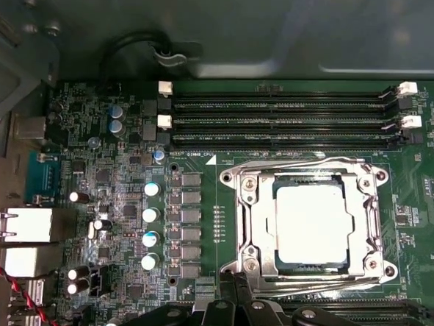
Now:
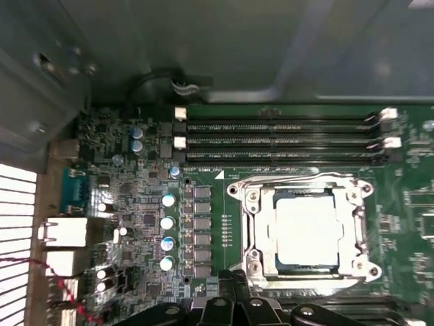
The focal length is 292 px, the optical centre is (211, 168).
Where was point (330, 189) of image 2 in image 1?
[339, 176]
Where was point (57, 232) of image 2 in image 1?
[17, 225]
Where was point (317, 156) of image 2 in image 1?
[324, 138]
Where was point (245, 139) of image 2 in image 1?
[241, 119]
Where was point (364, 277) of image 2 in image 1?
[378, 278]
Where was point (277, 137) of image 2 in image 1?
[278, 117]
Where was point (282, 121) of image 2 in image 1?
[283, 99]
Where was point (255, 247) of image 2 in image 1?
[251, 243]
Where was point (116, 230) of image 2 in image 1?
[91, 223]
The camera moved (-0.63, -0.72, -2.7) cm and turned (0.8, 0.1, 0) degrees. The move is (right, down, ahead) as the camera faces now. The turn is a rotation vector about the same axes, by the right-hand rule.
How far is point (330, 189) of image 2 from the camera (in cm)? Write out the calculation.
Same point in image 1: (339, 176)
Lens distortion: small
Without the rotation = (339, 176) rotated by (-0.8, -0.1, 0) degrees = (338, 180)
Disparity in y = 180 - 189 = -9 px, too small to triangulate
Depth by eye: about 19.9 cm
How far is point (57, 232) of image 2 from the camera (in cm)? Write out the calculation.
Same point in image 1: (17, 225)
Lens distortion: small
Without the rotation = (17, 225) rotated by (-0.8, -0.1, 0) degrees = (16, 229)
Disparity in x = 16 - 57 = -41 px
Pixels from centre = 16 - 211 = -195 px
Depth = (focal length * move right - pixels from centre * move ahead) / disparity = (292 * (-0.63) - (-195) * (-2.7)) / (-41) = (-183.96 - 526.5) / (-41) = -710.46 / (-41) = 17.3 cm
